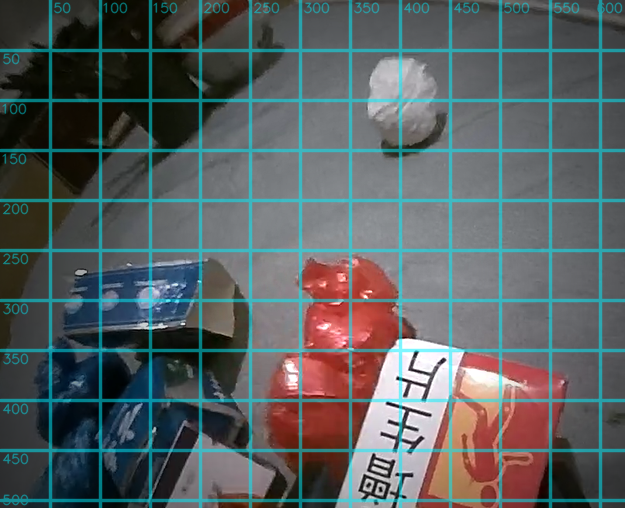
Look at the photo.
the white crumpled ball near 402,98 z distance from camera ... 26.7 cm
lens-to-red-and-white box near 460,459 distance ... 9.7 cm
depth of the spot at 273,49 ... 54.9 cm
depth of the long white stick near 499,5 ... 34.6 cm
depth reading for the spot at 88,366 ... 27.4 cm
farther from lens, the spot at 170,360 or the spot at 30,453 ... The spot at 30,453
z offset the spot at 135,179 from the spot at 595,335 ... 39.1 cm
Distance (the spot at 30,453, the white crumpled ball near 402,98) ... 43.0 cm
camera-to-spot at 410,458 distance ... 10.3 cm
